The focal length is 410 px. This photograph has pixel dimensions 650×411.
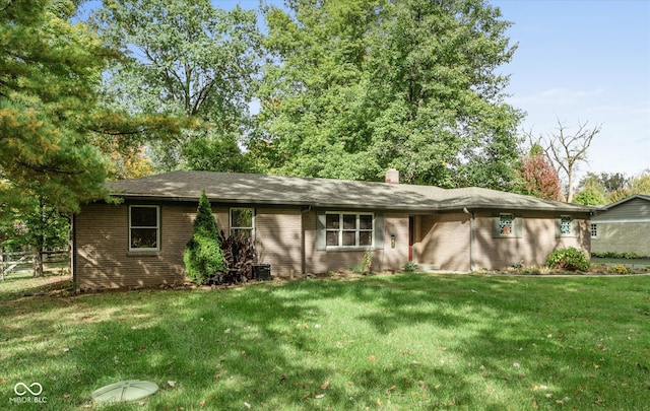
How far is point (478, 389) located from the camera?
15.4 feet

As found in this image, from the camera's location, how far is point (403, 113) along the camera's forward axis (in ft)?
82.3

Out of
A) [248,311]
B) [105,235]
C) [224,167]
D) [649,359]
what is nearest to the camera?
[649,359]

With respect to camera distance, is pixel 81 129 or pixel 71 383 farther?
pixel 81 129

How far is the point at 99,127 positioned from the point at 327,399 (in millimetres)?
8347

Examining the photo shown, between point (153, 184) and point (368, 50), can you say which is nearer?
point (153, 184)

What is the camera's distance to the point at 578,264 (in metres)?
17.5

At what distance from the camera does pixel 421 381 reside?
4.95 meters

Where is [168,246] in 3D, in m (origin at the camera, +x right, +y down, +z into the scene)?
(-5.07, 1.31, 13.36)

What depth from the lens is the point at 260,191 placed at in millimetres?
15594

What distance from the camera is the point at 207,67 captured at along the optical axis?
27234 mm

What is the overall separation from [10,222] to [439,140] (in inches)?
845

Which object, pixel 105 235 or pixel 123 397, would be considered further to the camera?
pixel 105 235

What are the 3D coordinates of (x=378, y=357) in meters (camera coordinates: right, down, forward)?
(0.74, 2.10, 5.71)

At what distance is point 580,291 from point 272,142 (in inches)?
881

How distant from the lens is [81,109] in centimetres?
917

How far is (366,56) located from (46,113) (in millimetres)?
26725

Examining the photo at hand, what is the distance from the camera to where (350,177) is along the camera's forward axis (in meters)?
25.1

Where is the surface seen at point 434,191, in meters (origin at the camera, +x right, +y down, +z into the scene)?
(5.63, -0.73, 21.30)

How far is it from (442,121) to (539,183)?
13.2 metres

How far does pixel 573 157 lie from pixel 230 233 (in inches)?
1371

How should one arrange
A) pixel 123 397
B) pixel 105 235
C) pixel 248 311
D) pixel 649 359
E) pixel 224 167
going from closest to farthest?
pixel 123 397 < pixel 649 359 < pixel 248 311 < pixel 105 235 < pixel 224 167

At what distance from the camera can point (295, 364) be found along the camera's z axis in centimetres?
544
